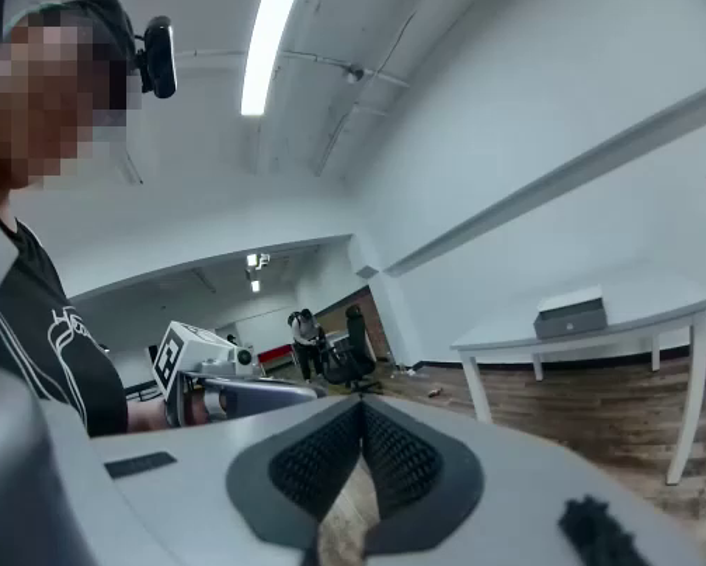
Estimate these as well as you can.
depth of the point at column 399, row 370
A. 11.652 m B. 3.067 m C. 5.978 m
B.
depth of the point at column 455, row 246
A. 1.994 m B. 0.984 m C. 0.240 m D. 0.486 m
A.
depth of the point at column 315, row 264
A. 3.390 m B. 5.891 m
B.
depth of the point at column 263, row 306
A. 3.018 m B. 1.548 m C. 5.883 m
C.
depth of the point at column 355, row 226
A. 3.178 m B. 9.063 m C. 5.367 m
A.
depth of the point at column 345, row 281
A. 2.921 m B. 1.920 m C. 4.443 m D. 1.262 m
C.
